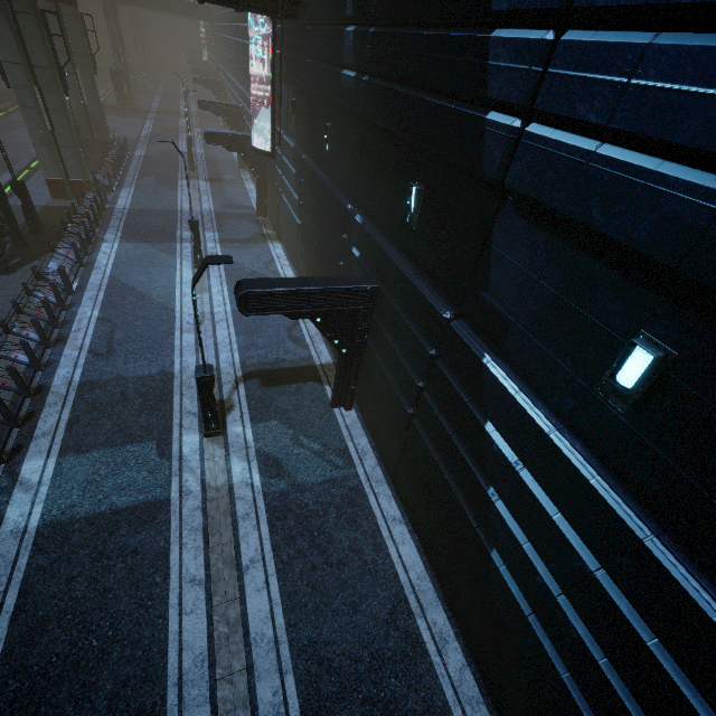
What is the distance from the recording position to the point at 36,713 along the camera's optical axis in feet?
20.2

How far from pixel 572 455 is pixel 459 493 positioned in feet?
9.83

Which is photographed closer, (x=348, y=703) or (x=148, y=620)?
(x=348, y=703)

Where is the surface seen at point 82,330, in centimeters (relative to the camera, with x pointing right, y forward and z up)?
(-1042, 1353, 104)

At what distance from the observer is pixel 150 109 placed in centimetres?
4788

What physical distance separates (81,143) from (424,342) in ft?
109

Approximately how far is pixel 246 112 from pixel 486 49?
99.7 ft

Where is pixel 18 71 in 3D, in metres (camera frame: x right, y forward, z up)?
(-17.13, 18.06, 14.48)

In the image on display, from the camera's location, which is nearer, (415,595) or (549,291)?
(549,291)

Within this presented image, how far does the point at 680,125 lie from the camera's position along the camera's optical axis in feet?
10.7

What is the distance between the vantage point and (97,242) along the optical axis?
61.6 feet

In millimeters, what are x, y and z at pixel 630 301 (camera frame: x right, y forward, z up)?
(3056, 4016, 634)

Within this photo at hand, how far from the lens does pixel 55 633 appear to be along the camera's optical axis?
6.98 meters

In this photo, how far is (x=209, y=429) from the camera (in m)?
10.6

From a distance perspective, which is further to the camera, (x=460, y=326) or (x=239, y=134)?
(x=239, y=134)

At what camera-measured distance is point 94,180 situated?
23.5 meters

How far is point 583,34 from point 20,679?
12989 mm

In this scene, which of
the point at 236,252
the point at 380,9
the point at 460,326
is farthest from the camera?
the point at 236,252

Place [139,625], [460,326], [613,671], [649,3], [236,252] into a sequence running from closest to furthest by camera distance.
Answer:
[649,3] → [613,671] → [460,326] → [139,625] → [236,252]

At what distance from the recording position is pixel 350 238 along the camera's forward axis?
37.7 feet

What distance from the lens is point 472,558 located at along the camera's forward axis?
6.95 metres

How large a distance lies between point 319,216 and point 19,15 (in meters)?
18.4

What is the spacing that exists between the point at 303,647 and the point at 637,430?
7500mm
